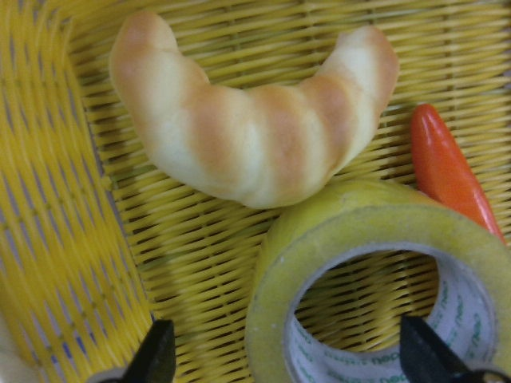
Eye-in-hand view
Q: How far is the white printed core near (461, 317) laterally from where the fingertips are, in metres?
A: right by 0.078m
